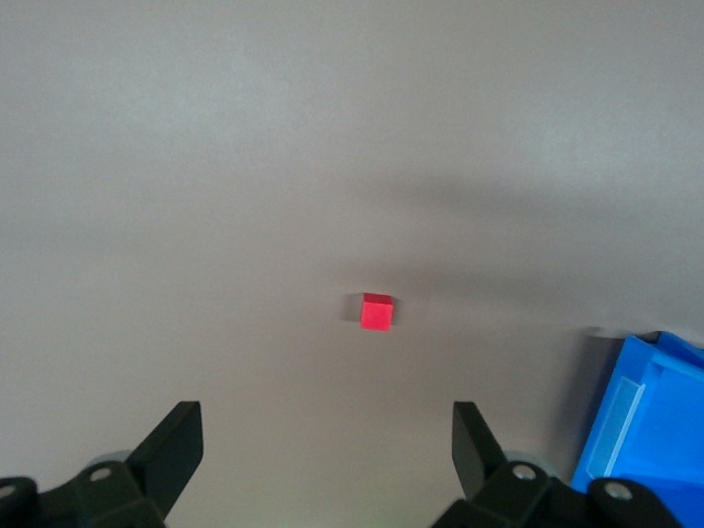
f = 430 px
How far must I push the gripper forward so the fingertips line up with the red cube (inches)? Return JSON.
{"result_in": 14}
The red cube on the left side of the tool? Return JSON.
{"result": false}
